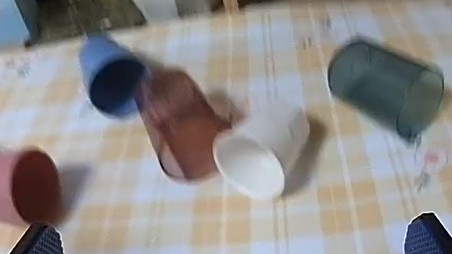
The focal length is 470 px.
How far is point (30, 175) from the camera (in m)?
0.394
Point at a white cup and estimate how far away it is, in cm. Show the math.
Location: (256, 156)
Edge pixels: (238, 188), (280, 103)
Span in the image = sqrt((280 - 238)^2 + (188 - 103)^2) = 95 px
Physical span: about 8.0 cm
Distance from the camera = focal length * physical span / span in the image = 470 * 8.0 / 95 = 39.6 cm
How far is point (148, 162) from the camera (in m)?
0.437
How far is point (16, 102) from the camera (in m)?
0.556
